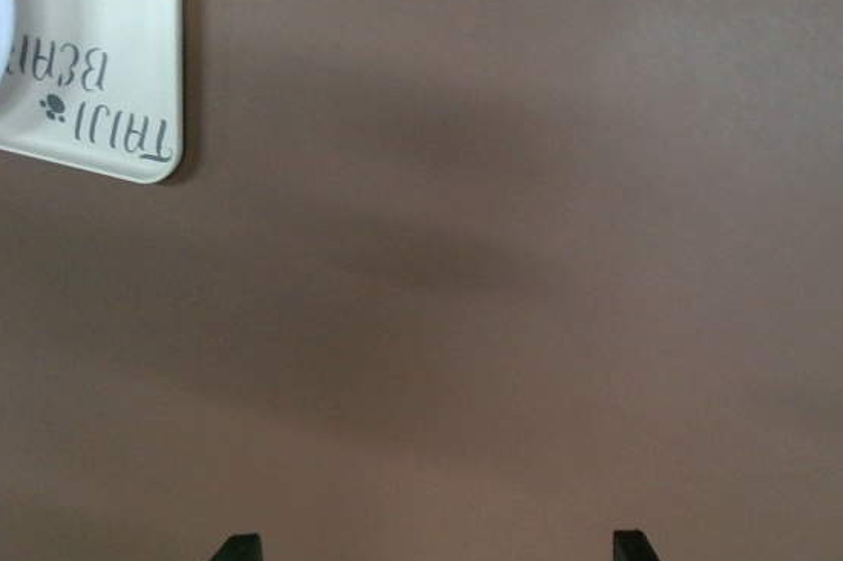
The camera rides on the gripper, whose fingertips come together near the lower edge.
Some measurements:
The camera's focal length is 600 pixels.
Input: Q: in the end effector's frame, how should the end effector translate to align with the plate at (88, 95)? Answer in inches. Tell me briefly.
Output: Jog 10.6 in left and 7.6 in up.
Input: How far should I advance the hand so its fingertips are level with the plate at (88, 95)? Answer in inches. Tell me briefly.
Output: Estimated 11.4 in.
